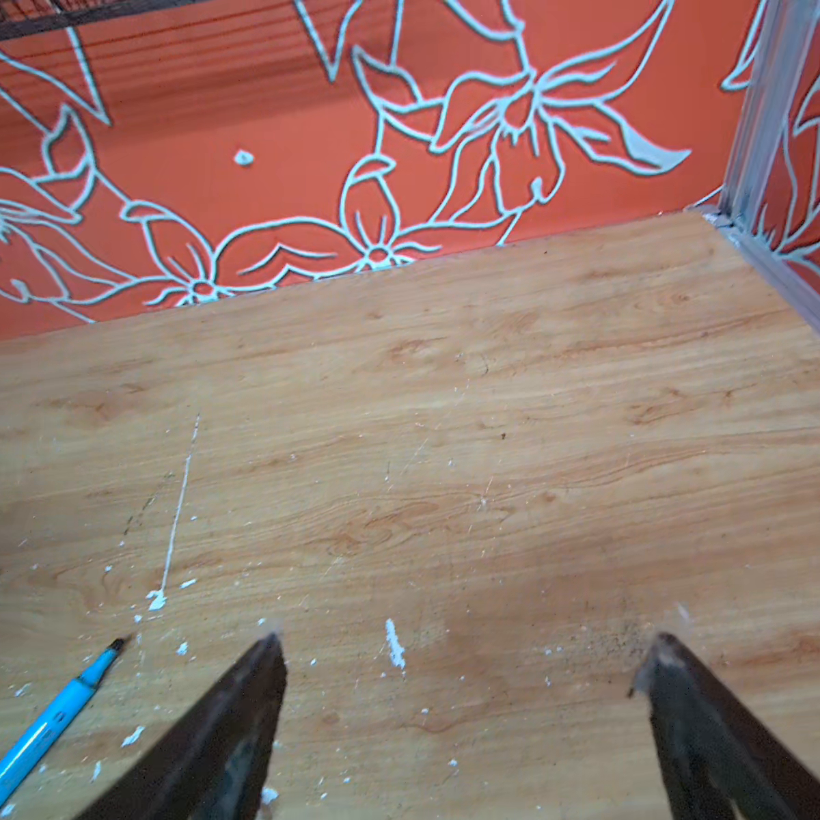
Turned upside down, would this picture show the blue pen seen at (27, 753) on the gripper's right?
Yes
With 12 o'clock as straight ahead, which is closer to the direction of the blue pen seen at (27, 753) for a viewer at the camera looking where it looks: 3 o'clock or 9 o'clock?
9 o'clock
